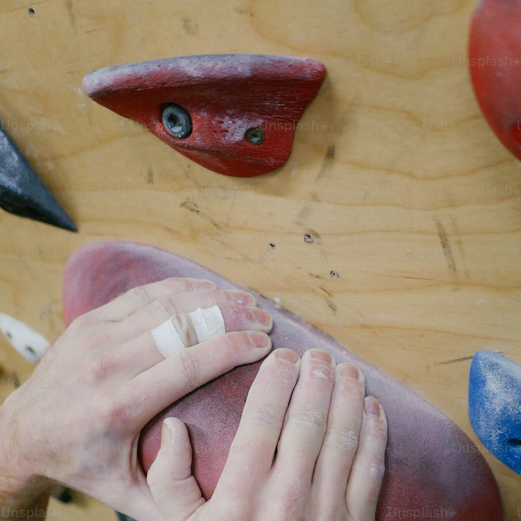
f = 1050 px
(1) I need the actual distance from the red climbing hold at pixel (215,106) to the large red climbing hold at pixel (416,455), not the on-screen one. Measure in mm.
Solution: About 280 mm.
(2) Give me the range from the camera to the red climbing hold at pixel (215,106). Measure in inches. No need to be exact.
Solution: About 28 in.
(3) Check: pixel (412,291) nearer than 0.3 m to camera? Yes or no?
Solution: No.
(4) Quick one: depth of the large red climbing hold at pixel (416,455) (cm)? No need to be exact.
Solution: About 76 cm.
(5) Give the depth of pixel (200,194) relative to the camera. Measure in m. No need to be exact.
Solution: About 0.80 m.
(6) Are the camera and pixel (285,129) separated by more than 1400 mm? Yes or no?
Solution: No.
